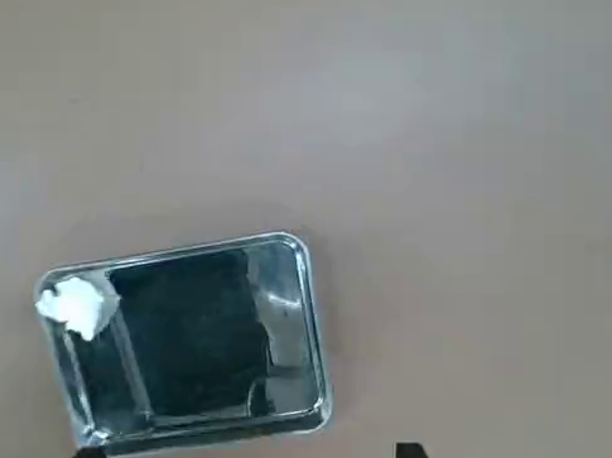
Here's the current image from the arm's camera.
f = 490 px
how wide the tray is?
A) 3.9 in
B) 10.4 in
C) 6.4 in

B)

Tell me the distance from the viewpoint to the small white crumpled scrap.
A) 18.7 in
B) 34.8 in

A)

